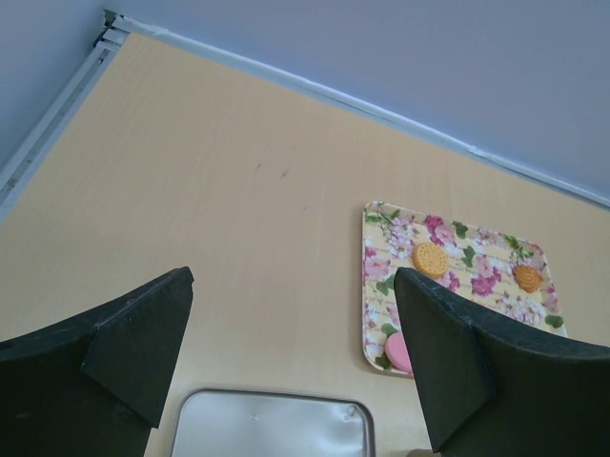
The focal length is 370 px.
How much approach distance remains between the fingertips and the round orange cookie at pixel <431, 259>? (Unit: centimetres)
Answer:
The round orange cookie at pixel <431, 259>: 19.0 centimetres.
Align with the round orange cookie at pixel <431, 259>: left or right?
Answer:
Pretty sure it's right.
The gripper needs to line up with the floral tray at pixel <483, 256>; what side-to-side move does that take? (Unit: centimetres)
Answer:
Something like 25.3 centimetres to the right.
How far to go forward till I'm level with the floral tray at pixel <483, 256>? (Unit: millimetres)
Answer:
Approximately 220 millimetres.
